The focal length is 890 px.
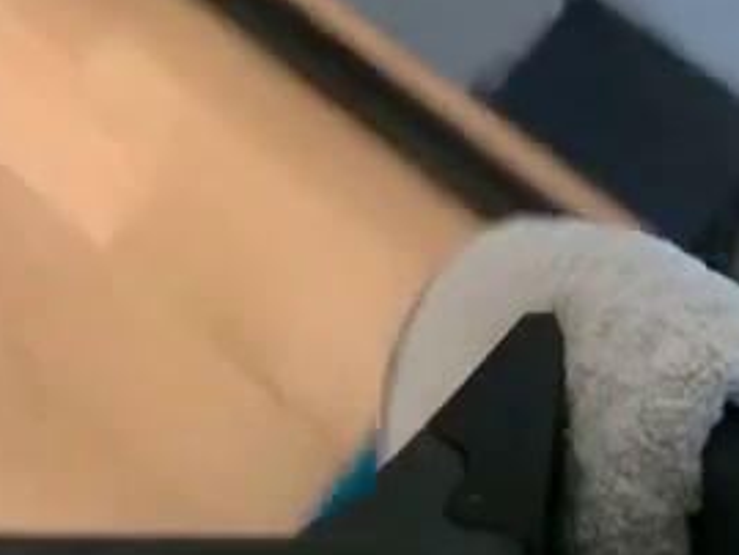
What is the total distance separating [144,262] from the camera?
352mm

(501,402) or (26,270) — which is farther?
(26,270)

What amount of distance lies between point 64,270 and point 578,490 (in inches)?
12.04

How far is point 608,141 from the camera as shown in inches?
24.92

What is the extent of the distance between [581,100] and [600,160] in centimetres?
5.0

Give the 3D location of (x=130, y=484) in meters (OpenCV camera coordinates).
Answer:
(-0.081, 0.072, 0.333)

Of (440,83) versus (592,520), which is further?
(440,83)

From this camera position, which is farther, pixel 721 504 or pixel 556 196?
pixel 556 196

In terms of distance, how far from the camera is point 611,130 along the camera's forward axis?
2.085 ft

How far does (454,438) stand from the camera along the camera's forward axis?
0.246ft

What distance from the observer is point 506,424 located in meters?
0.077

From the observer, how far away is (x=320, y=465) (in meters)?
0.328

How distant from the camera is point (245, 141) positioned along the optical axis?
361 mm

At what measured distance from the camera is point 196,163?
360mm

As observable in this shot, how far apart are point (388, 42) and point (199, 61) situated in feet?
0.257

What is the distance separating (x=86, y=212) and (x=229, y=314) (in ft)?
0.227

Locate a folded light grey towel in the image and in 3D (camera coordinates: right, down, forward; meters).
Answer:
(644, 410), at (0.025, 0.012, 0.078)

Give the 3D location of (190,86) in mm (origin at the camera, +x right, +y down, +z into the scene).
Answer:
(-70, -77, 369)
